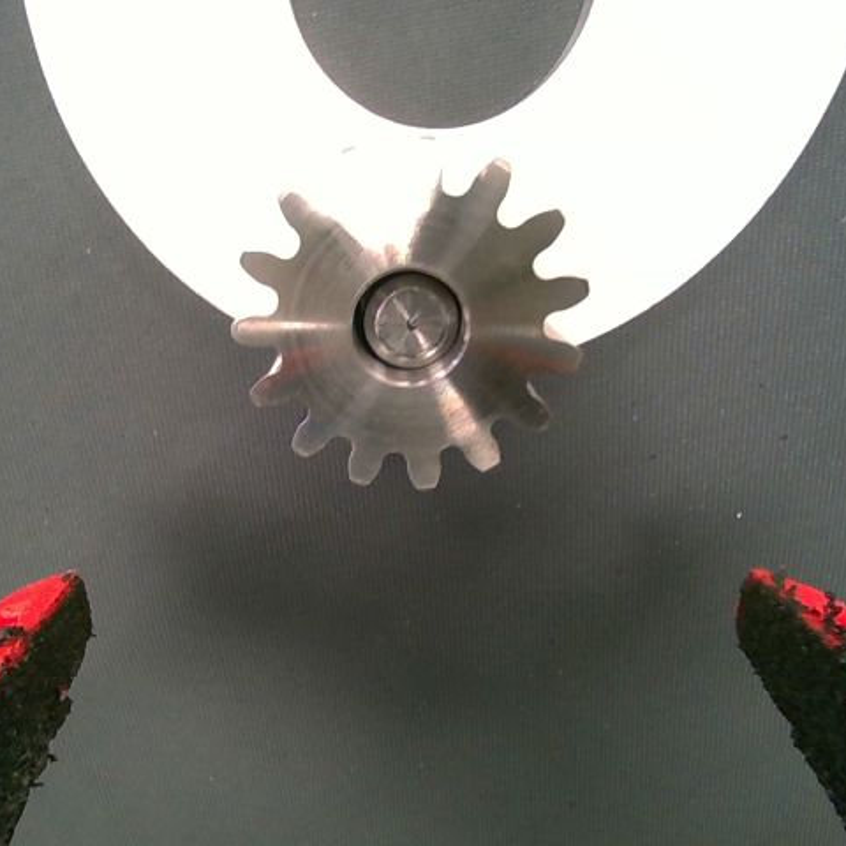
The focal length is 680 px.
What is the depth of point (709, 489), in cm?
14.4
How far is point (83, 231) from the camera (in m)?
0.130
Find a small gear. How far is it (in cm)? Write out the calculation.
Pixel: (411, 339)
Edges: (279, 354), (568, 308)
Apparent size = √((568 - 279)² + (354 - 308)²) = 293 px
True size ≈ 4.0 cm
Distance = focal length × true size / apparent size = 680 × 4.0 / 293 = 9.3 cm
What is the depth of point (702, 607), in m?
0.154
